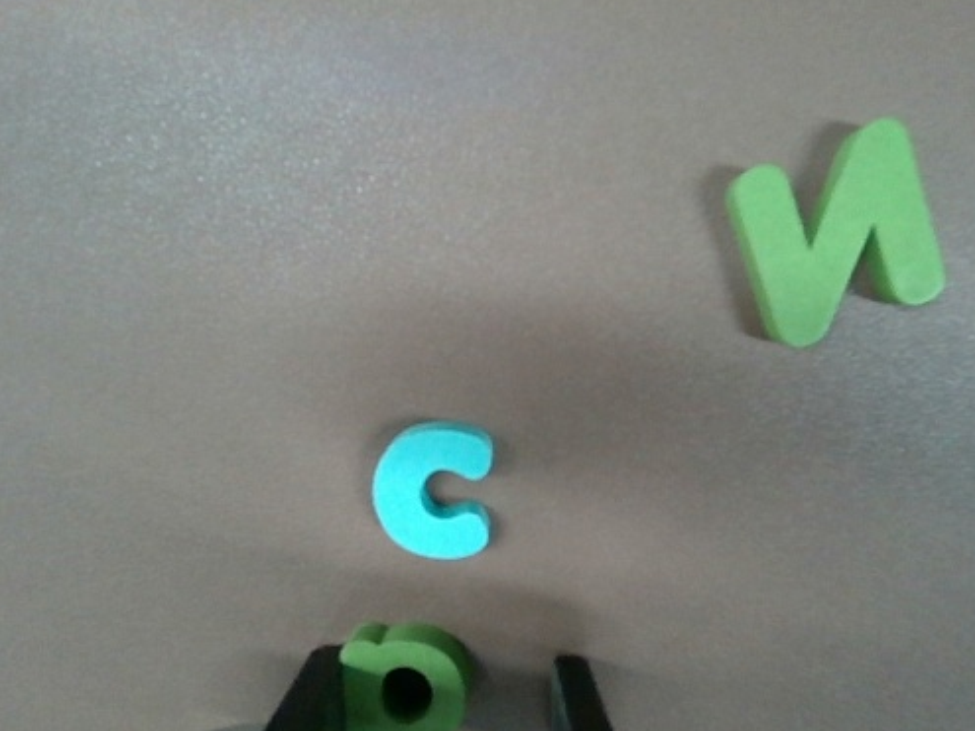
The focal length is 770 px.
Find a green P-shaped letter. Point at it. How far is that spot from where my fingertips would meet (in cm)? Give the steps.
Where the fingertips would meet: pixel (446, 716), depth ≈ 16.4 cm
Green P-shaped letter: pixel (406, 670), depth ≈ 15.6 cm
Forward = object depth - fingertip depth = 15.6 - 16.4 = -0.8 cm
Right of the fingertips ≈ -0.8 cm
Down from the fingertips ≈ -1.3 cm
Distance = √(forward² + right² + down²) = √((-0.8)² + (-0.8)² + (-1.3)²) = 1.7 cm
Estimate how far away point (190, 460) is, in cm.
14.8
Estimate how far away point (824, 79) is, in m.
0.130
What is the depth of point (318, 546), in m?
0.151
